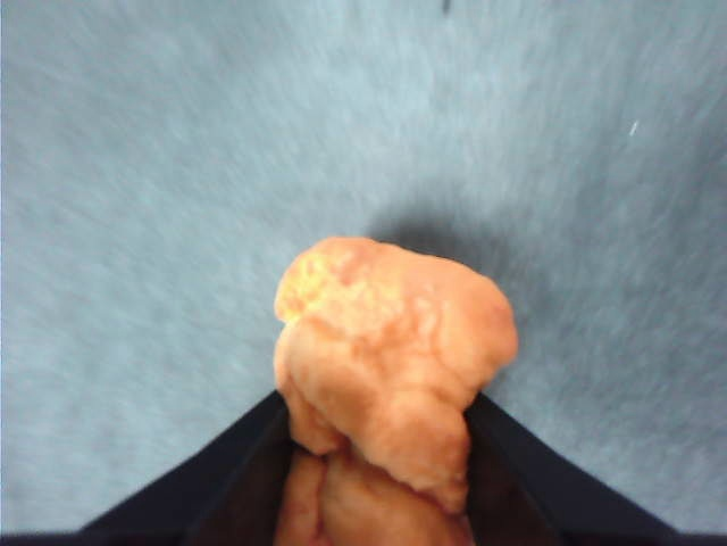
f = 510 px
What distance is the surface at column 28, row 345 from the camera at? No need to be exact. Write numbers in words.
sixteen centimetres

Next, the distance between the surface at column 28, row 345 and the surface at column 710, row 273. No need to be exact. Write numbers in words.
twenty centimetres

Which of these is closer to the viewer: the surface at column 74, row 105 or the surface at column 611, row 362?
the surface at column 611, row 362

